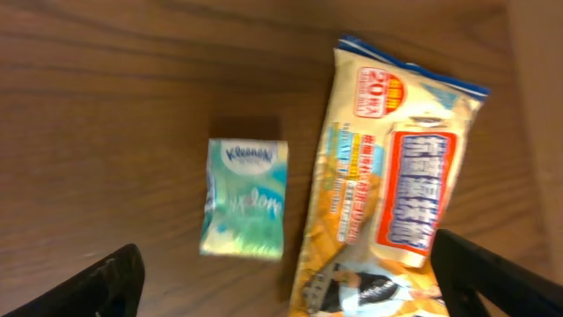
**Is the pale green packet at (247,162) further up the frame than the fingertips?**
yes

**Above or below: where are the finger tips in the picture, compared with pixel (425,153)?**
below

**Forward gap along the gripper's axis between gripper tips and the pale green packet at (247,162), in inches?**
about 3.9 in

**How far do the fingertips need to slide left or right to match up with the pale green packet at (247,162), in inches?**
0.8 in to the left

